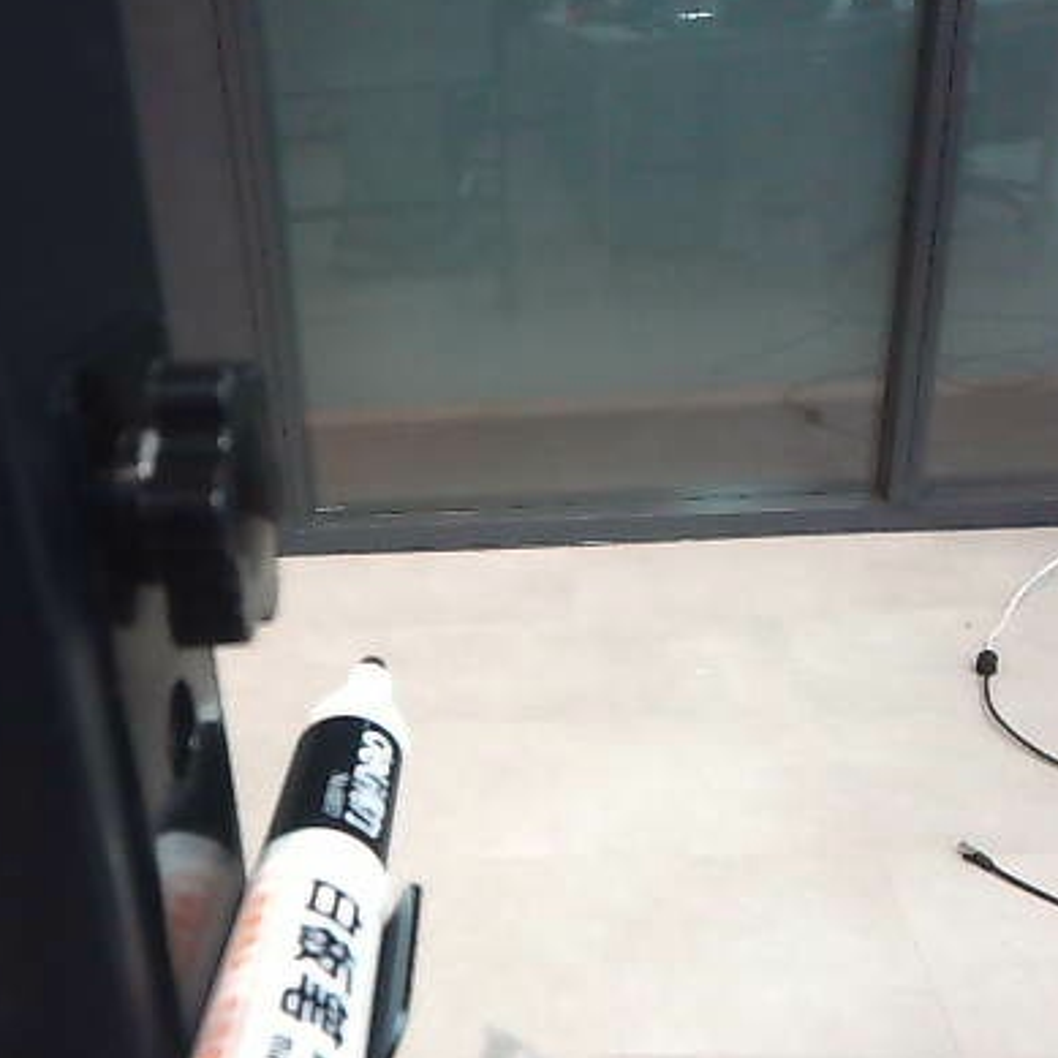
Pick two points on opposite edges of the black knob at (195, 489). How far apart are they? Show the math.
Real size ~ 2.1 cm
Endpoints: (195, 365), (195, 645)
Apparent size = 645 - 365 = 280 px
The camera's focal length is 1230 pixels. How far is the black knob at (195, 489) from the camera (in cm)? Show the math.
Depth = focal length * real size / apparent size = 1230 * 2.1 / 280 = 9.2 cm
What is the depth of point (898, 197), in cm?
203.5
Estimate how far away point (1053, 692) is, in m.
1.772
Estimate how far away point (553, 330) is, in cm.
215.7
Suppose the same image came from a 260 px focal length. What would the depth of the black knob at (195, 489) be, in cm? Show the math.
Depth = focal length * real size / apparent size = 260 * 2.1 / 280 = 1.9 cm
